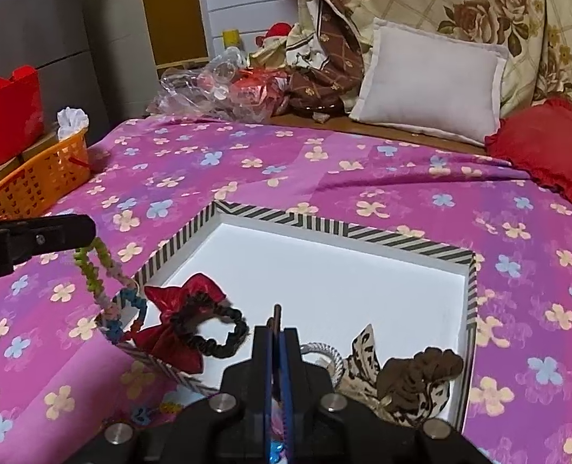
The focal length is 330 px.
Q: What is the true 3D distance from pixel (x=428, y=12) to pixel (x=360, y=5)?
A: About 21cm.
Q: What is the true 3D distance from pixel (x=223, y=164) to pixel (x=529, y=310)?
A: About 55cm.
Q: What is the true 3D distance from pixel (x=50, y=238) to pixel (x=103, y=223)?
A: About 38cm.
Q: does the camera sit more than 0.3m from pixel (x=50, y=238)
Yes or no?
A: no
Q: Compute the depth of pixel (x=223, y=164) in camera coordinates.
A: About 61cm from the camera.
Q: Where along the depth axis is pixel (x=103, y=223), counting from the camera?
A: Around 48cm.
